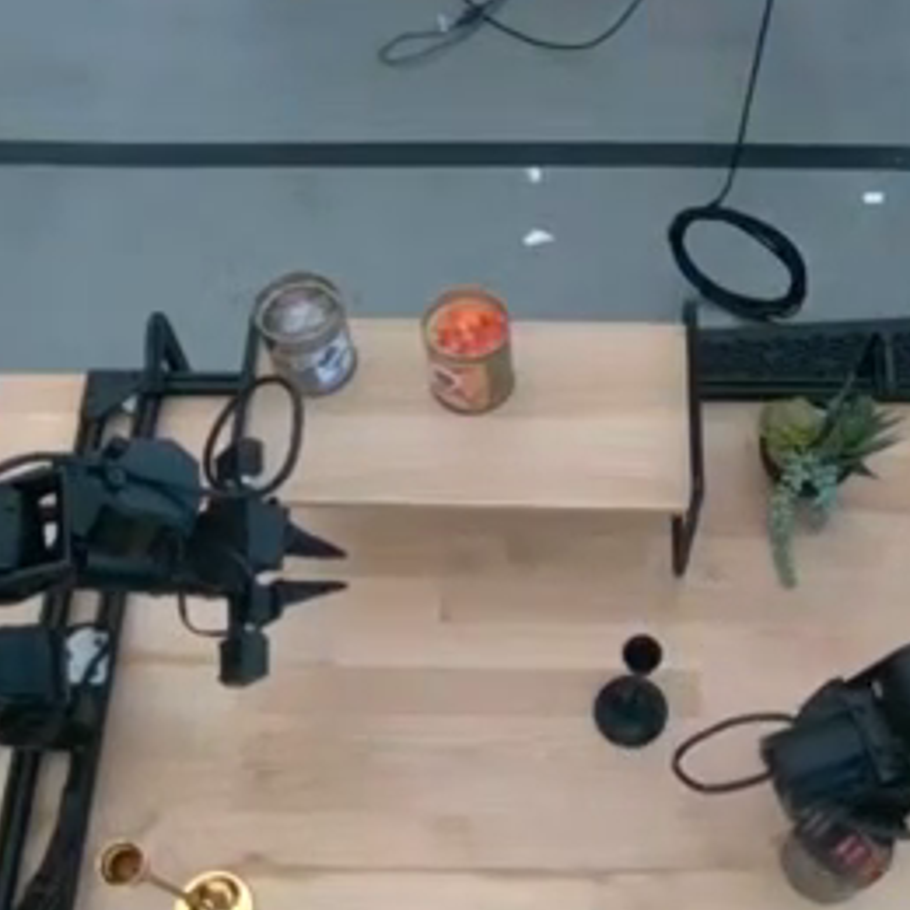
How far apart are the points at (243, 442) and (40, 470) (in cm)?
14.6
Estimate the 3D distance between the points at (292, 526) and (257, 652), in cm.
10.8
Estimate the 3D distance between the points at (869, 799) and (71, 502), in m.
0.613
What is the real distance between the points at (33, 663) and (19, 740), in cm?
8.5
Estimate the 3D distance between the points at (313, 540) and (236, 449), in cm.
9.1
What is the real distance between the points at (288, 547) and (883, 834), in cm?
51.0
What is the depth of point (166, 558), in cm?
77.7
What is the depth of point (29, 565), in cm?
72.5
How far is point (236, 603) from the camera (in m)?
0.821
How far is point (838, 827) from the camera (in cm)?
84.1
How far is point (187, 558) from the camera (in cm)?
78.4
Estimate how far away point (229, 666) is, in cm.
79.7
